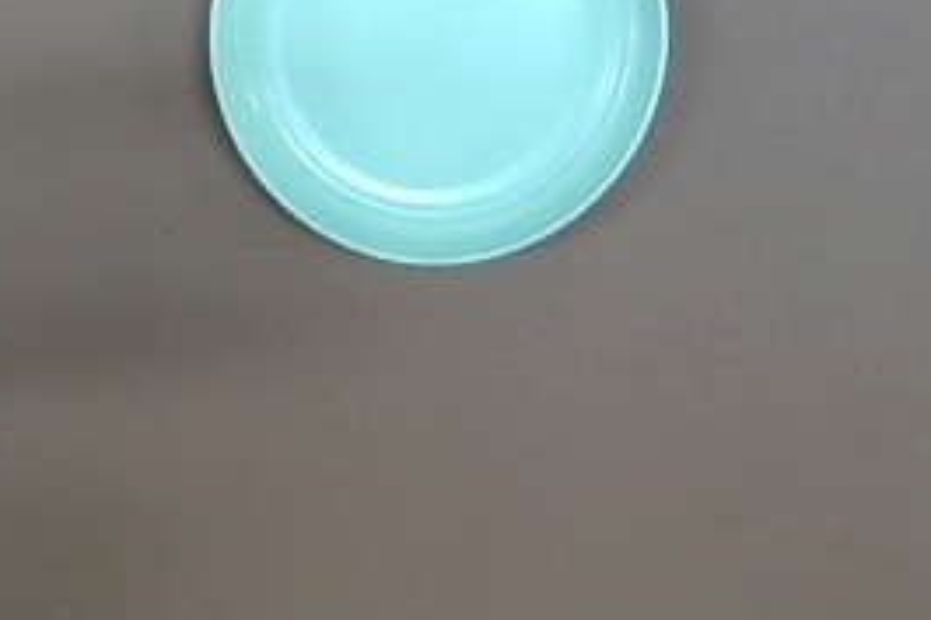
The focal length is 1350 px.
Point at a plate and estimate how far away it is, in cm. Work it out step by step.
Location: (439, 8)
Endpoints: (211, 36), (666, 36)
Size in the image = 666 - 211 = 455 px
Actual size ~ 19.6 cm
Depth = focal length * actual size / size in the image = 1350 * 19.6 / 455 = 58.2 cm
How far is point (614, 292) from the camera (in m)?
0.635
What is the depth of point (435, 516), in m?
0.669
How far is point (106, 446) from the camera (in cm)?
66.2
